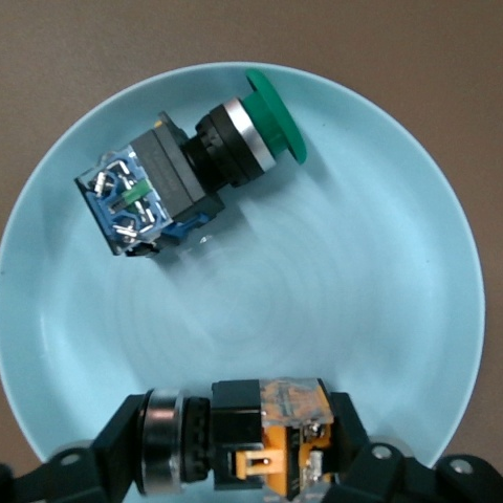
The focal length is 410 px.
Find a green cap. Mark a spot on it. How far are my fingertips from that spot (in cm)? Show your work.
Where the fingertips would meet: at (239, 409), depth ≈ 16.4 cm
Green cap: at (265, 107), depth ≈ 14.5 cm
Ahead = object depth − fingertip depth = 14.5 − 16.4 = -1.9 cm
Right of the fingertips ≈ 1.0 cm
Down from the fingertips ≈ -11.5 cm
Straight-line distance = √(ahead² + right² + down²) = √((-1.9)² + 1.0² + (-11.5)²) = 11.7 cm
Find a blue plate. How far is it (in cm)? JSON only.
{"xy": [335, 271], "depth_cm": 16.2}
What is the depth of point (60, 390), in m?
0.168
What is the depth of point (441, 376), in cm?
15.0
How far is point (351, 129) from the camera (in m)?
0.157
